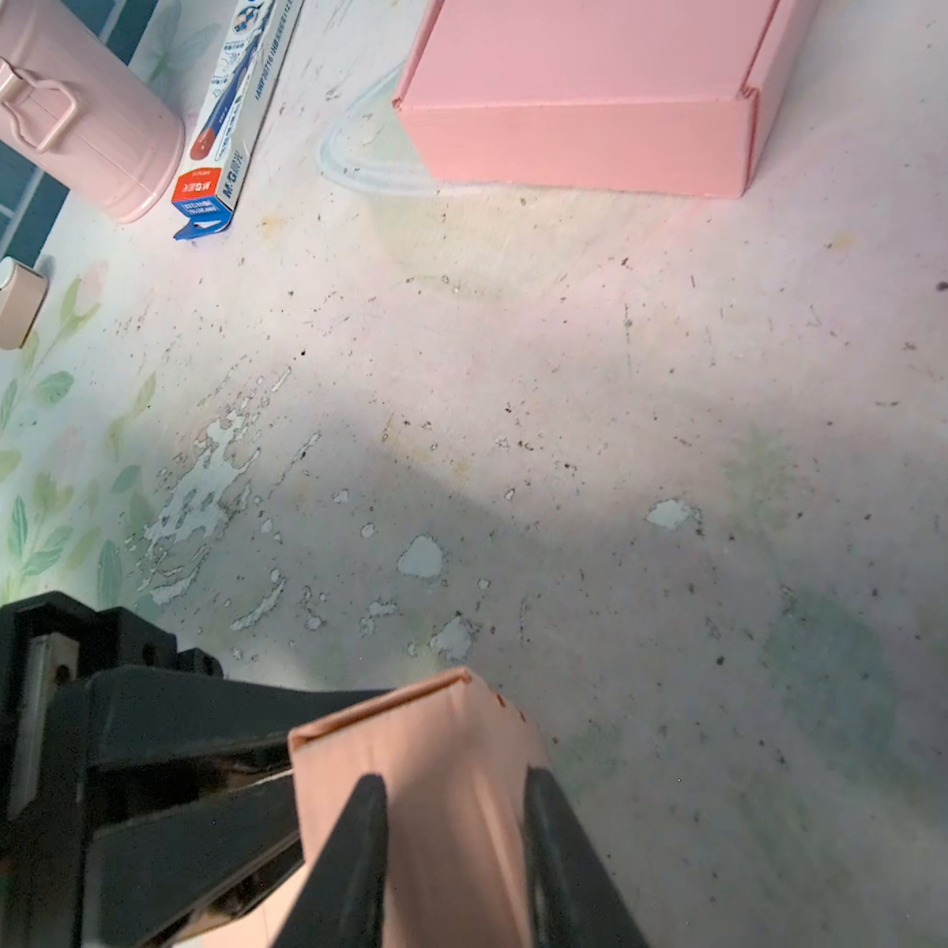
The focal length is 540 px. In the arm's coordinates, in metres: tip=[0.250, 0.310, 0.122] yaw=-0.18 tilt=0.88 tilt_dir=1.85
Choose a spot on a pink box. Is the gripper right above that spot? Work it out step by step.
Pink box: pixel (573, 93)
Spot straight below the gripper: (441, 802)
Gap right in the image ≈ 0.023 m
Gap up in the image ≈ 0.214 m
Image right, in the arm's axes = (cos(yaw), sin(yaw)) = (cos(-0.18), sin(-0.18)) = (0.984, -0.179)
Image up, in the arm's axes = (-sin(yaw), cos(yaw)) = (0.179, 0.984)
Move = gap right · image right + gap up · image up = 0.023 · (0.984, -0.179) + 0.214 · (0.179, 0.984) = (0.061, 0.206) m
Target = tip + move = (0.250, 0.310) + (0.061, 0.206) = (0.311, 0.516) m
Length of the move = √(0.061² + 0.206²) = 0.215 m
Lined up (within 0.02 m)? 0.215 ≥ 0.02, so no
